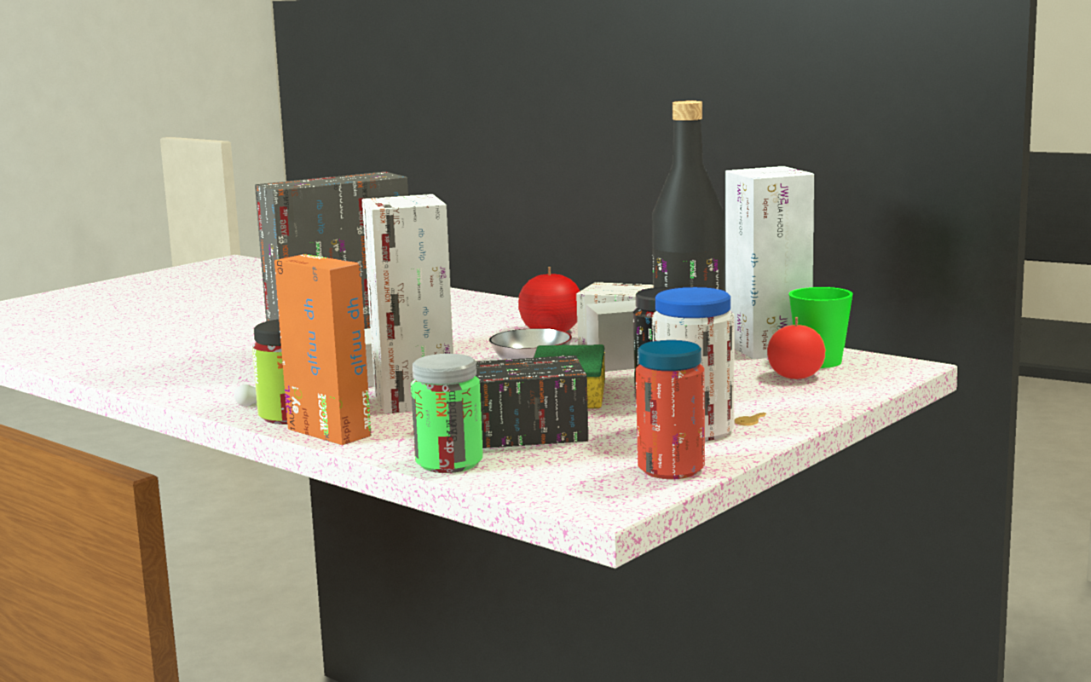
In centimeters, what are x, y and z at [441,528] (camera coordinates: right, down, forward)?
(-17.4, 31.5, 240.1)

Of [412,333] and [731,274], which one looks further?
[731,274]

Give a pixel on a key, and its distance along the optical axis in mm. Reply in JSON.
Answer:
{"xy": [749, 419], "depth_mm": 1403}

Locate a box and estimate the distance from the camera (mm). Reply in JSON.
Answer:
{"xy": [406, 291], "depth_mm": 1447}

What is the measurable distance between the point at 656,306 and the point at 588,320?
293 mm

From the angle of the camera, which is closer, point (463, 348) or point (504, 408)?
point (504, 408)

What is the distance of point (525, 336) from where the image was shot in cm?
168.4

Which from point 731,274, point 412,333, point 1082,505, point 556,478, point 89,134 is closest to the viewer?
point 556,478

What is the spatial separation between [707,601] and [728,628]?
0.157 feet

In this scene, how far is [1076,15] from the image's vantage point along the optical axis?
14.086ft

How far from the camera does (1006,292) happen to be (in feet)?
5.46

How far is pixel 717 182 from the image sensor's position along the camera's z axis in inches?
74.65

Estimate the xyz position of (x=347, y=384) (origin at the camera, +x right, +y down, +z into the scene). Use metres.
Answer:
(-0.190, 0.042, 1.368)

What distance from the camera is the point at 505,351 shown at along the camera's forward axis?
5.279 feet

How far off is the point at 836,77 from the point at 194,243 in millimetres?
2820

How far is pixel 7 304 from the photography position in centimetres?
206.7

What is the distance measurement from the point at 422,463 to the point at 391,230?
0.27 m

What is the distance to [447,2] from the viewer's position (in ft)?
7.04

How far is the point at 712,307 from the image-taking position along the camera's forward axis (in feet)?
4.33
